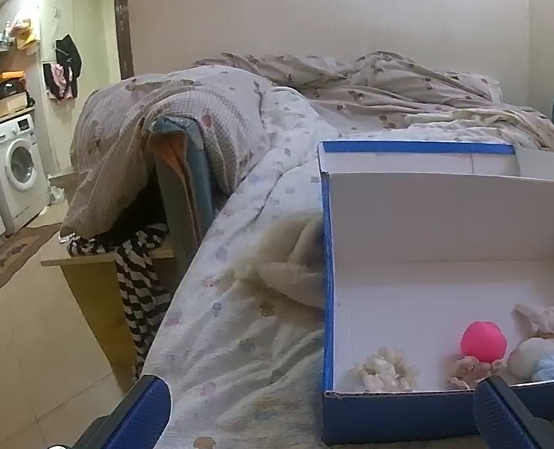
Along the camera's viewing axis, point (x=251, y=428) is 27.9 cm out.
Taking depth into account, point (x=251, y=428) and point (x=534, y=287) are 35.9 cm apart.
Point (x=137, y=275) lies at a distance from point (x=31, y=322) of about 96.6 cm.
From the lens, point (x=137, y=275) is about 74.7 cm away.
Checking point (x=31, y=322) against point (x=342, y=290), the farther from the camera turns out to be point (x=31, y=322).
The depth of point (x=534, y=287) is 35.6 cm.
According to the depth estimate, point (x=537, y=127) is 99.1 cm from the camera.
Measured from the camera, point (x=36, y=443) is 75.8 cm away.
